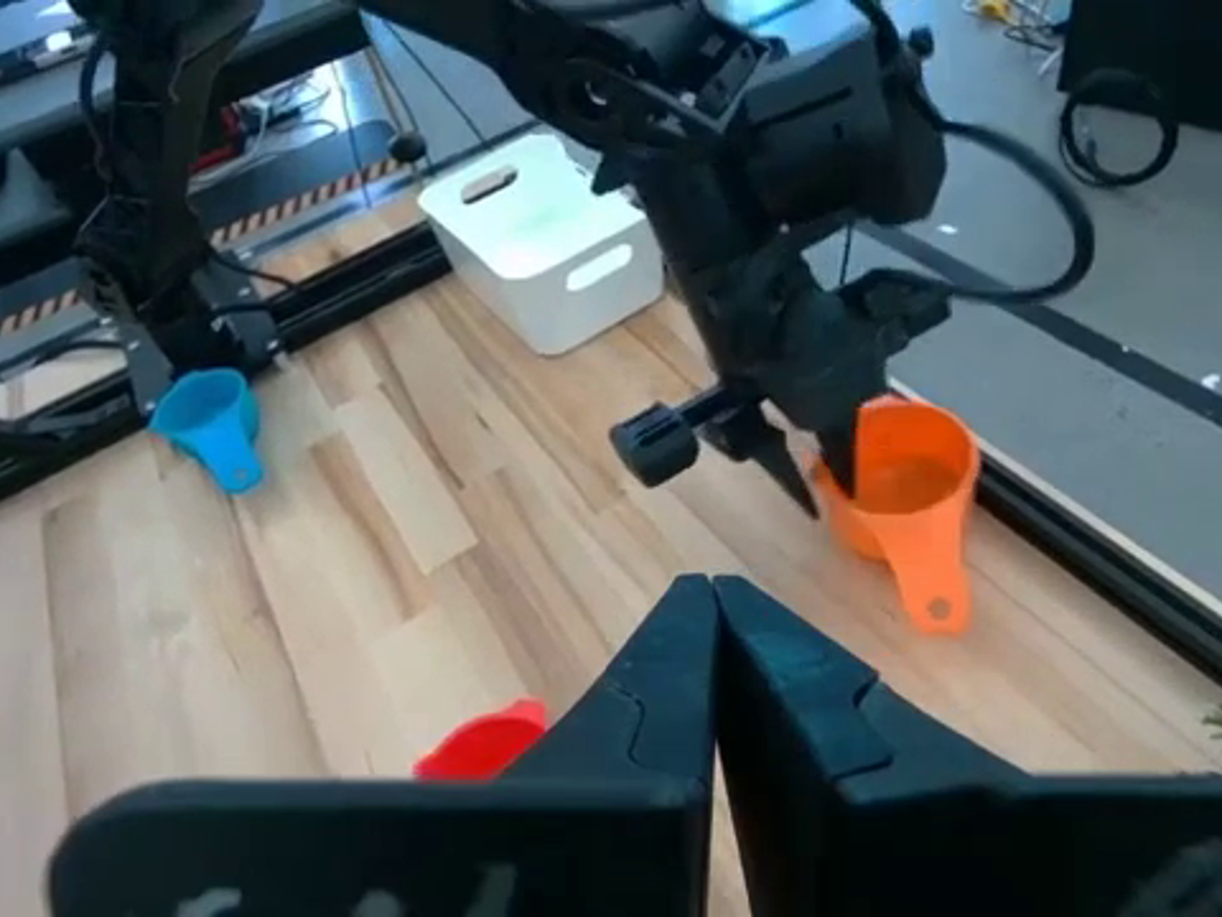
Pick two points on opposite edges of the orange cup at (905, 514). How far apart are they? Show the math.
Real span ≈ 7.5 cm
Edge pixels: (829, 511), (966, 518)
Apparent span = √((966 - 829)² + (518 - 511)²) = 137 px
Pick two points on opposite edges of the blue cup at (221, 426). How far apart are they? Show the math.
Real span ≈ 6.7 cm
Edge pixels: (196, 457), (251, 390)
Apparent span = √((251 - 196)² + (457 - 390)²) = 87 px
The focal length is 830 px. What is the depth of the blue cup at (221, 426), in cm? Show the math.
Depth = focal length · real span / apparent span = 830 · 6.7 / 87 = 63.9 cm
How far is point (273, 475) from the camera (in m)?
0.620
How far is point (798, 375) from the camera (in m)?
0.366
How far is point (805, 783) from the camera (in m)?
0.066
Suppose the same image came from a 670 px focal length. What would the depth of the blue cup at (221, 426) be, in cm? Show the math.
Depth = focal length · real span / apparent span = 670 · 6.7 / 87 = 51.6 cm
